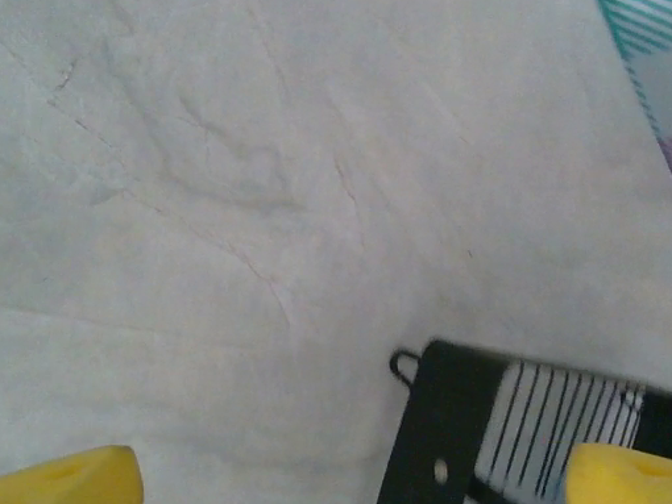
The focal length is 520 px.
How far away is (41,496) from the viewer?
70 mm

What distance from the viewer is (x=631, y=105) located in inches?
14.94

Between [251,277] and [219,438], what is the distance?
0.07 metres

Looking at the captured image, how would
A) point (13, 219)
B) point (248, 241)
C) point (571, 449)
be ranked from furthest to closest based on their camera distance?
point (571, 449) → point (248, 241) → point (13, 219)

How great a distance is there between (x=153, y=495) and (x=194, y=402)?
0.04 meters

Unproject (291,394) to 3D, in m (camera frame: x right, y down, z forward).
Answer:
(-0.021, 0.069, 0.250)

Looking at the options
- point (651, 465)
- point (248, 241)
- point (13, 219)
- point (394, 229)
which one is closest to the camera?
point (651, 465)

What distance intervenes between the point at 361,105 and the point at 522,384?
221mm

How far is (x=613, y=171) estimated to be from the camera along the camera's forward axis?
379mm

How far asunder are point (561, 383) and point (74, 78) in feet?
1.18

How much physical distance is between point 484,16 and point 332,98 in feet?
0.36

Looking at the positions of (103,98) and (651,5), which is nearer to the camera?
(103,98)

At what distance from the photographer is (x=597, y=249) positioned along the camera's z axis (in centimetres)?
38.1

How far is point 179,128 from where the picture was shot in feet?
0.67

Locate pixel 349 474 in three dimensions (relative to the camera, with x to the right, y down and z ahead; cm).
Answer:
(0.8, 12.2, 27.8)

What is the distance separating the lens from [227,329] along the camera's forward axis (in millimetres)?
228

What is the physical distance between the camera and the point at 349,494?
28.0cm

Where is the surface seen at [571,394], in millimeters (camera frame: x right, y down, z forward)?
(181, 109, 386)

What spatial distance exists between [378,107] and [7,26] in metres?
0.15

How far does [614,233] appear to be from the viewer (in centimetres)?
39.2

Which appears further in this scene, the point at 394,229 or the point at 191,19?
the point at 394,229

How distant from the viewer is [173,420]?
0.22 m
